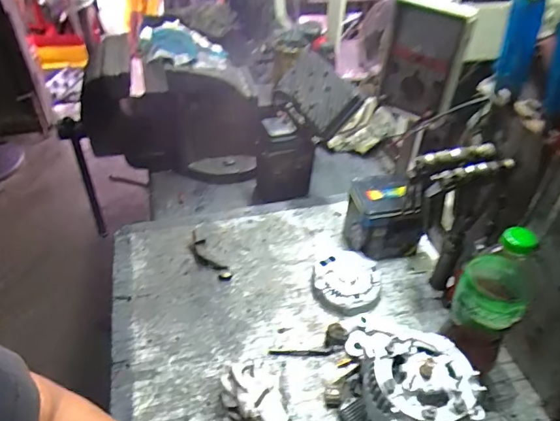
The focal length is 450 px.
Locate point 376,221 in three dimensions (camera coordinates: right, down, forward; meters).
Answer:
(0.164, 0.018, 0.762)

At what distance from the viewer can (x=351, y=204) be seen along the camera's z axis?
90.4 cm

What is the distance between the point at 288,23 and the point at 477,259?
1.205 m

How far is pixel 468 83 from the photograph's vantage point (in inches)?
27.09

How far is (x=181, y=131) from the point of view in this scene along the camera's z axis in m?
0.956

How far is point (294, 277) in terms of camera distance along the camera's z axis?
31.09 inches

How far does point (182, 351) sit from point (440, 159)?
46.4cm

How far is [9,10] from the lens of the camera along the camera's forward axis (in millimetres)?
2185

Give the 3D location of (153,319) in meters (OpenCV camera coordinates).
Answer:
(-0.200, 0.171, 0.711)

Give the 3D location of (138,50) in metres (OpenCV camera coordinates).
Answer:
(-0.269, -0.304, 0.859)

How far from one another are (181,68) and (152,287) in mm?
406

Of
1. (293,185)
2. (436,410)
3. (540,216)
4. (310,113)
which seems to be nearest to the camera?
(436,410)

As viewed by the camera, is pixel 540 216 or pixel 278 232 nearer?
pixel 540 216

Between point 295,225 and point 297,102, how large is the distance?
0.787 ft

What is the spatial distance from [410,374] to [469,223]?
0.279 metres

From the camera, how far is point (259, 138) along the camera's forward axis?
928 mm

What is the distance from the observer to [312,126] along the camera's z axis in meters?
0.848

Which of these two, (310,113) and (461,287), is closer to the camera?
(461,287)

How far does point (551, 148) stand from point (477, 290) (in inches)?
7.29

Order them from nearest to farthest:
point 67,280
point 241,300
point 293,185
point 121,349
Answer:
point 121,349 → point 241,300 → point 293,185 → point 67,280

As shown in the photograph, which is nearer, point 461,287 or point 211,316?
point 461,287

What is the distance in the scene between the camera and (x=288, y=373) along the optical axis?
65.6 cm

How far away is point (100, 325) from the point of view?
1.991 meters
